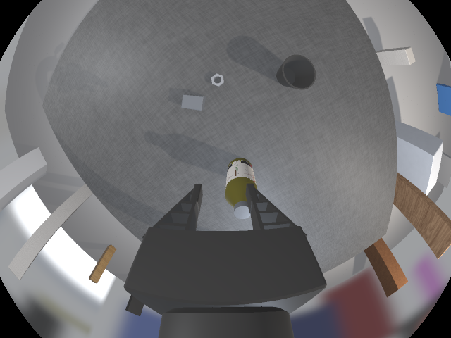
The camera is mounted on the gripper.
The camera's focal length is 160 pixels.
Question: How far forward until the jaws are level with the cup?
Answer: 21.3 cm

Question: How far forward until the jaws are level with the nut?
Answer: 22.7 cm

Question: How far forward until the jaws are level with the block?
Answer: 21.2 cm

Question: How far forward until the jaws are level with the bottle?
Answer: 11.4 cm

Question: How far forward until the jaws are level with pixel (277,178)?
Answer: 23.0 cm

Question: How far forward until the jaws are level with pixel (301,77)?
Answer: 19.5 cm

